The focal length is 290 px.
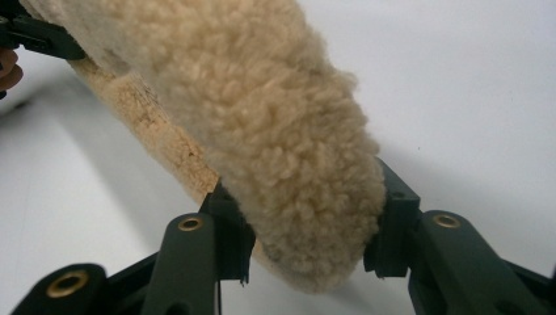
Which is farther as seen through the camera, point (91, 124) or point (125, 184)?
point (91, 124)

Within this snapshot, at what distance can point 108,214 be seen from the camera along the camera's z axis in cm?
18.8

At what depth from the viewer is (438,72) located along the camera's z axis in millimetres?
181

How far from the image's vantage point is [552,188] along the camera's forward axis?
0.420 feet

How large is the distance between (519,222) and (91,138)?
0.29 m

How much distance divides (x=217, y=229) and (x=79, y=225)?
170 mm

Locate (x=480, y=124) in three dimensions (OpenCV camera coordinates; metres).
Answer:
(0.111, -0.018, 0.154)

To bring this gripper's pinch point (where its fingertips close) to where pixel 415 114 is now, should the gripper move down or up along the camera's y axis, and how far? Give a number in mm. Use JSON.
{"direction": "up", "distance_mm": 32}

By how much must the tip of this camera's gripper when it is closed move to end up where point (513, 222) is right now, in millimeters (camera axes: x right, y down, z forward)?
(95, 22, 12)

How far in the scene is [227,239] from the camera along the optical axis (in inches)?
2.91

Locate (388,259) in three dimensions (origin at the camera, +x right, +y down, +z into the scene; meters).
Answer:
(0.029, 0.026, 0.073)

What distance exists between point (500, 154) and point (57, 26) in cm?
30.0

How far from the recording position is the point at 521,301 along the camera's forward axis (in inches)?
1.81

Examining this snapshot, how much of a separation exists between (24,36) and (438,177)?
0.973 ft

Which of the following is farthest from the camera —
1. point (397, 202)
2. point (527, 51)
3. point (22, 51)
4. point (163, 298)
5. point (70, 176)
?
point (22, 51)

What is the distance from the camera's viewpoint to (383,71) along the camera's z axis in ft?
0.64

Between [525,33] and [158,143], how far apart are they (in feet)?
0.79

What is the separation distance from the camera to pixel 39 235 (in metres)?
0.19

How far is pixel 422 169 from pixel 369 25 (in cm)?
13.5

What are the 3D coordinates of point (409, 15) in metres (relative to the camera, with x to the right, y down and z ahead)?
(0.103, -0.110, 0.220)

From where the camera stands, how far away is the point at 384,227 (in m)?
0.07

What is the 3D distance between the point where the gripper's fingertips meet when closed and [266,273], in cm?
5.9

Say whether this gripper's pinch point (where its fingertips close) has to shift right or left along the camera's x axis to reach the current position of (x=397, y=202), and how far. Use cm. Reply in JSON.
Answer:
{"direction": "right", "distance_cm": 2.0}

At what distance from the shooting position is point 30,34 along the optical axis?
21.1cm

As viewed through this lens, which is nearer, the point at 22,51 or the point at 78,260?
the point at 78,260

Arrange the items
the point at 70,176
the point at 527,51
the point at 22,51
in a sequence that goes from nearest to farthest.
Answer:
the point at 527,51 → the point at 70,176 → the point at 22,51
